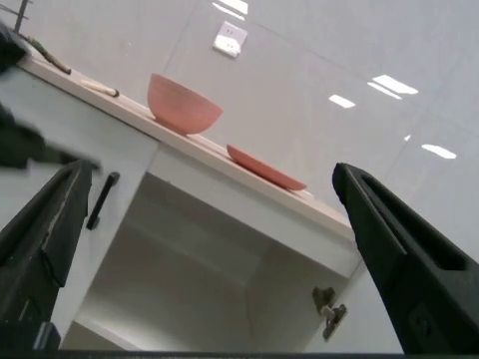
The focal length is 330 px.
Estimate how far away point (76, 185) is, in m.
0.111
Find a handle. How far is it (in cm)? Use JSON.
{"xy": [113, 179], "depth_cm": 51.1}
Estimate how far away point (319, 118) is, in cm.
105.1
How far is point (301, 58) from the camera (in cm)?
103.3
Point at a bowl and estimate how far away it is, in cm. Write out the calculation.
Location: (186, 113)
Edge pixels: (148, 93), (211, 125)
Apparent size = √((211 − 148)² + (125 − 93)²) = 71 px
True size ≈ 12.5 cm
Distance from the camera = focal length × true size ÷ apparent size = 330 × 12.5 ÷ 71 = 58.1 cm
